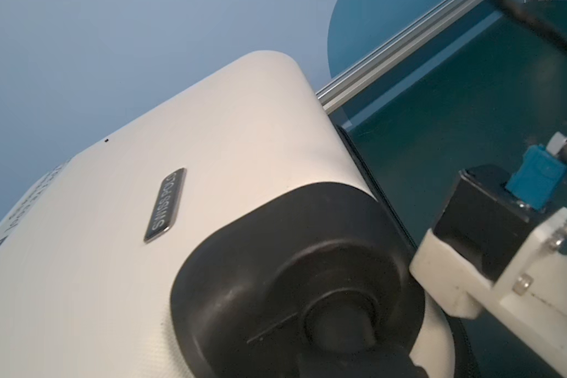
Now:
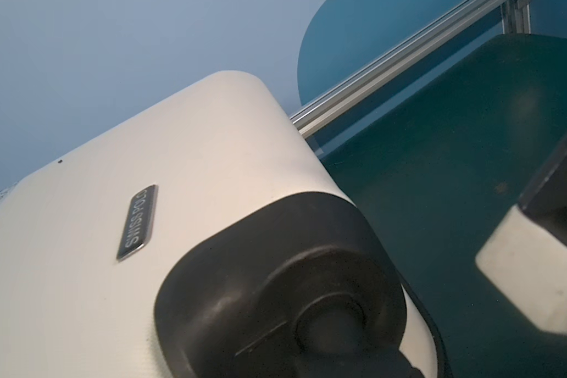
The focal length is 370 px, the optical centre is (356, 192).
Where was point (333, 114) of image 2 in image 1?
[360, 85]
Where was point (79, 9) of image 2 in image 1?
out of view
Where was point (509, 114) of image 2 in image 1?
[533, 76]
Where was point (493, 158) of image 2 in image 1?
[518, 116]
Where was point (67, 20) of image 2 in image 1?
out of view
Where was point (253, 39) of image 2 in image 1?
[284, 15]
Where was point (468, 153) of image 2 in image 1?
[494, 114]
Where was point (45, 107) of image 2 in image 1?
[99, 83]
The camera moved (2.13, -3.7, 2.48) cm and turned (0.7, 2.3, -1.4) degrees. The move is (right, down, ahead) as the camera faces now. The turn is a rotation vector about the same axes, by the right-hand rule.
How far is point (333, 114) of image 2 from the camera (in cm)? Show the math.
Same point in image 1: (360, 85)
Lens distortion: small, but non-square pixels can throw off triangulation
Depth by eye ≈ 51.2 cm
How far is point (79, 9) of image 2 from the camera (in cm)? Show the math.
Same point in image 1: out of view, so can't triangulate
Depth by eye ≈ 38.3 cm
